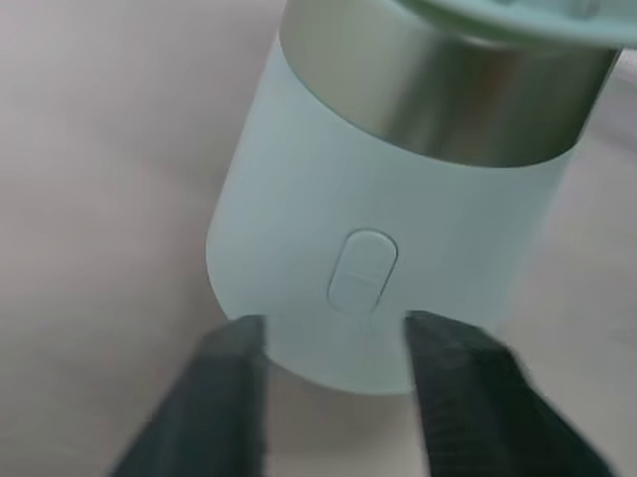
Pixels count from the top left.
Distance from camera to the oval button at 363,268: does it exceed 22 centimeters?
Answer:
no
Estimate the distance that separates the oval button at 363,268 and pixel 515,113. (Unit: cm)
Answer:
They're about 4.0 centimeters apart.
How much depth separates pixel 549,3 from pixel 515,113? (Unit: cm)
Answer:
Roughly 3.1 centimeters farther from the camera.
